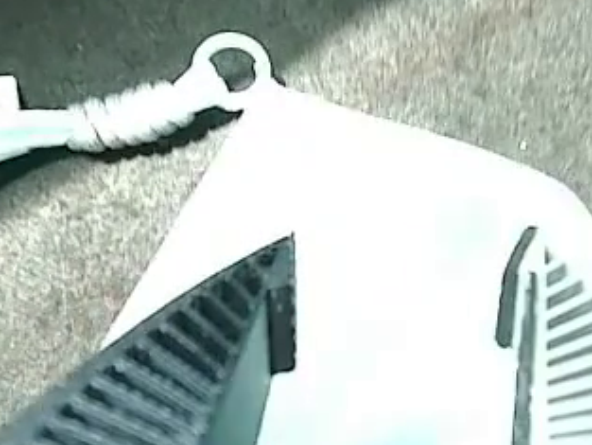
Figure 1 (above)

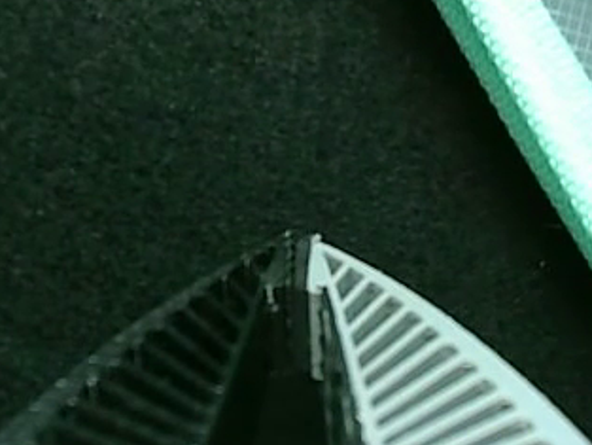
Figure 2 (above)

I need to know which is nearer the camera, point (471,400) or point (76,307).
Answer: point (471,400)
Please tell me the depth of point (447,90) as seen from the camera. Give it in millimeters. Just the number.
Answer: 150
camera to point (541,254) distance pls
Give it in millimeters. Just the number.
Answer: 148
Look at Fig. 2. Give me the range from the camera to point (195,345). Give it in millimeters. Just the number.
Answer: 112
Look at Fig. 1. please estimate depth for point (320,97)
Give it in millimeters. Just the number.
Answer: 276
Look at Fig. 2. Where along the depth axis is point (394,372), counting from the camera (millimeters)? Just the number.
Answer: 102
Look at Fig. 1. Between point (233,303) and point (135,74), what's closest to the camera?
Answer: point (233,303)
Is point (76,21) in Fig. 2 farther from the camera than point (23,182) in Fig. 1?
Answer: nope
